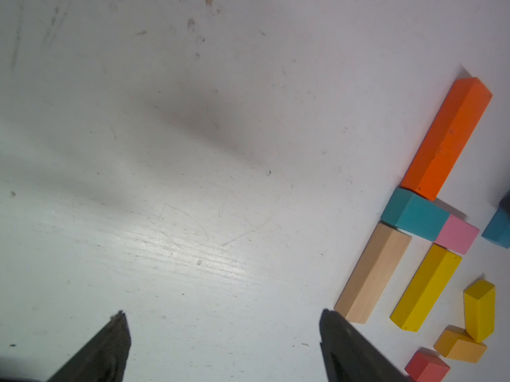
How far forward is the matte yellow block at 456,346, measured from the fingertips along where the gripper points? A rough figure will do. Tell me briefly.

5 inches along the approach axis.

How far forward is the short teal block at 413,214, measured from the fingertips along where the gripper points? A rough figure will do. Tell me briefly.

4 inches along the approach axis.

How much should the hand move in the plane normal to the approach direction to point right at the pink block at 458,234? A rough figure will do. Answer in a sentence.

It's 9 inches to the right and 2 inches down in the gripper's frame.

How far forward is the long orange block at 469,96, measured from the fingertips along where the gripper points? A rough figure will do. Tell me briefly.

5 inches along the approach axis.

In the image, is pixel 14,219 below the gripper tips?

No.

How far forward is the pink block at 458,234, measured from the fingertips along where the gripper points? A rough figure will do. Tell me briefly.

5 inches along the approach axis.

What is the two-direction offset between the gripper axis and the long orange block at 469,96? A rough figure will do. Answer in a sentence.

Move 7 inches to the right and 3 inches up to align with the long orange block at 469,96.

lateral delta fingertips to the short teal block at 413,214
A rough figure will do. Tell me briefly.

Approximately 6 inches to the right.

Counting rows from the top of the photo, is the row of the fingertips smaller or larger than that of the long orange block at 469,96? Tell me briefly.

The row number is larger for the fingertips.

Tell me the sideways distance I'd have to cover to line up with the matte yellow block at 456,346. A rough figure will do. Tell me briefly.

From here, 12 inches to the right.

